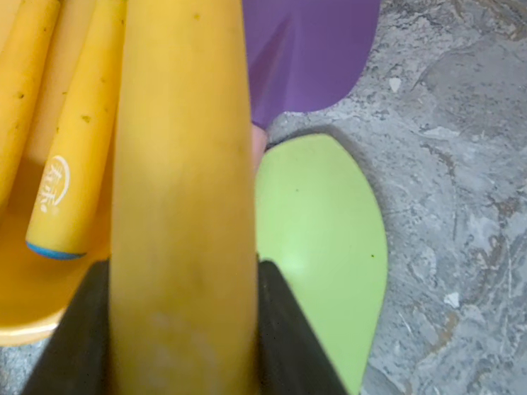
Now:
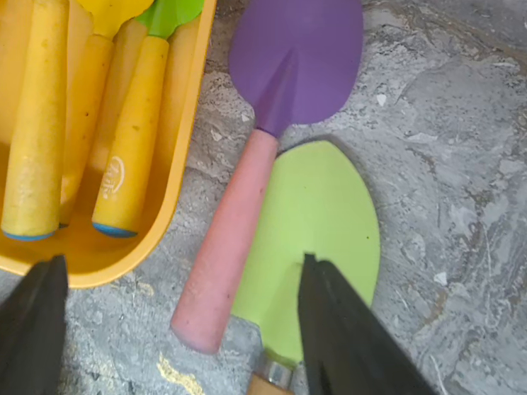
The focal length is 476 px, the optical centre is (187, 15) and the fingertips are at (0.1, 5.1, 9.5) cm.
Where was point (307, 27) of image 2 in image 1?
out of view
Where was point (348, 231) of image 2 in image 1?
[349, 246]
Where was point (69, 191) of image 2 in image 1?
out of view
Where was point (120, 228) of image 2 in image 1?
[61, 250]
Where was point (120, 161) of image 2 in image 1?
[63, 163]
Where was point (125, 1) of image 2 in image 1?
out of view
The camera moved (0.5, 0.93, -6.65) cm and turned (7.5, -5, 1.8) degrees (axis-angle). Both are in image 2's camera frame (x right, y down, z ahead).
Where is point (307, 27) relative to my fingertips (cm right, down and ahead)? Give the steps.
Same point in image 1: out of view, so can't triangulate
Depth by eye ~ 27.8 cm
Right of the camera = (x - centre x) * depth / focal length = (307 - 187) * 27.8 / 476 = 7.0 cm
Down from the camera = (y - centre y) * depth / focal length = (27 - 15) * 27.8 / 476 = 0.7 cm
From the fingertips = (right, down, depth) - fingertips = (7.0, 0.7, 27.8) - (0.1, 5.1, 9.5) = (6.9, -4.4, 18.3) cm
Would the fingertips close on that exact spot? no
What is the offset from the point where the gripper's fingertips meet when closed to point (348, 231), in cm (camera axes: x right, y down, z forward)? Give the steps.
Same point in image 1: (349, 246)
Lens distortion: small
With the camera's turn undone = (349, 246) rotated by (-7.5, 5, -1.8) degrees = (421, 333)
Disparity in y = 333 - 231 = 102 px
Pixels from centre = 333 - 15 = 318 px
Depth = (focal length * move down - pixels from centre * move ahead) / disparity = (476 * 0.93 - 318 * (-6.65)) / 102 = (442.68 - (-2114.7)) / 102 = 2557.38 / 102 = 25.1 cm
Right of the camera ~ 8.5 cm
Down from the camera ~ 10.6 cm
From the fingertips = (right, down, depth) - fingertips = (8.5, 10.6, 25.1) - (0.1, 5.1, 9.5) = (8.4, 5.5, 15.6) cm
Would the fingertips close on that exact spot? no
